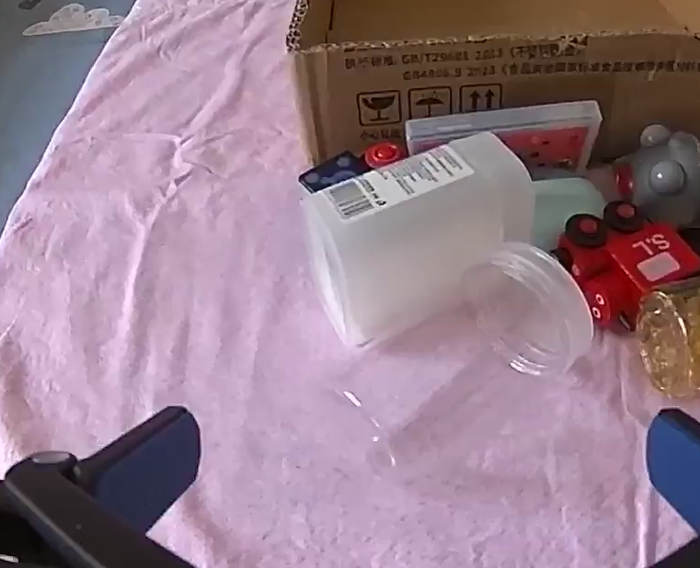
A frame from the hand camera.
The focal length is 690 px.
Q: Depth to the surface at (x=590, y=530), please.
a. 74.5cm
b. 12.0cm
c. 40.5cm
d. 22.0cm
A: d
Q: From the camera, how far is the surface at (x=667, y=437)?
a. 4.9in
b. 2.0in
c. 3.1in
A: a
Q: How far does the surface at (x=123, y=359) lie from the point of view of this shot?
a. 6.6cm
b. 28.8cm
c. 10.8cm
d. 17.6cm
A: b
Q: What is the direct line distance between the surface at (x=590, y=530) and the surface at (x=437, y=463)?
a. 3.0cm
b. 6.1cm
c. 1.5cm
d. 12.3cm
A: b
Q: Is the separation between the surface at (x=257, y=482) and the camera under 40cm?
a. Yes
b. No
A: a
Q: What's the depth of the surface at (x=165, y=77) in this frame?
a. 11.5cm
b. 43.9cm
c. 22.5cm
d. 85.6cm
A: b
